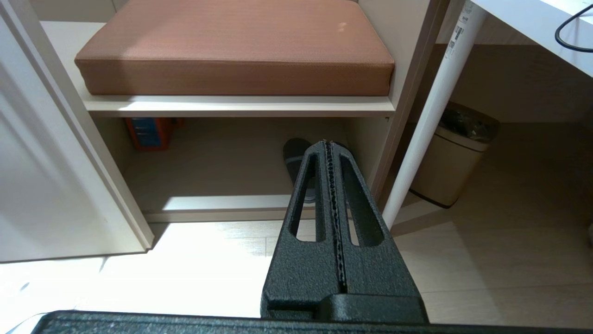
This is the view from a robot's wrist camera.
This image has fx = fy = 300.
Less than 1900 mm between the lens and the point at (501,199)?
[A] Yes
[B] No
A
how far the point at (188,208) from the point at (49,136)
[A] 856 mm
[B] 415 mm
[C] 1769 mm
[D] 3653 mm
B
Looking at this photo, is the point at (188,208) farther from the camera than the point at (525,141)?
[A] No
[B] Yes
A
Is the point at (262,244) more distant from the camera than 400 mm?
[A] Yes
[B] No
A
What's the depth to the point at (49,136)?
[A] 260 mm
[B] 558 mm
B
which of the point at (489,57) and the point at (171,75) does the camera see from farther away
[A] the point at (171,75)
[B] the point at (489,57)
B
